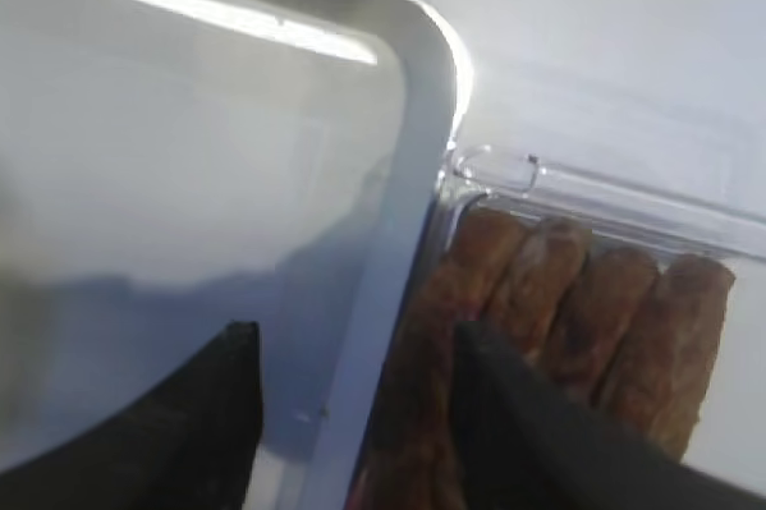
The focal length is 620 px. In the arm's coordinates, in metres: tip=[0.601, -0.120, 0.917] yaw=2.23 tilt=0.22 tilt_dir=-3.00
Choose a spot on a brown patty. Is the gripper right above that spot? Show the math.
Brown patty: at (413, 375)
Going straight down, the gripper lands at: (329, 266)
Gap right in the picture ≈ 0.016 m
Gap up in the picture ≈ -0.011 m
Picture right, in the arm's axes = (cos(yaw), sin(yaw)) = (cos(2.23), sin(2.23)) = (-0.612, 0.790)
Picture up, in the arm's axes = (-sin(yaw), cos(yaw)) = (-0.790, -0.612)
Move = gap right * picture right + gap up * picture up = 0.016 * (-0.612, 0.790) + (-0.011) * (-0.790, -0.612) = (-0.001, 0.019) m
Target = tip + move = (0.601, -0.120) + (-0.001, 0.019) = (0.600, -0.101) m
Length of the move = sqrt((-0.001)^2 + 0.019^2) = 0.019 m
Lined up (within 0.02 m)? 0.019 < 0.02, so yes
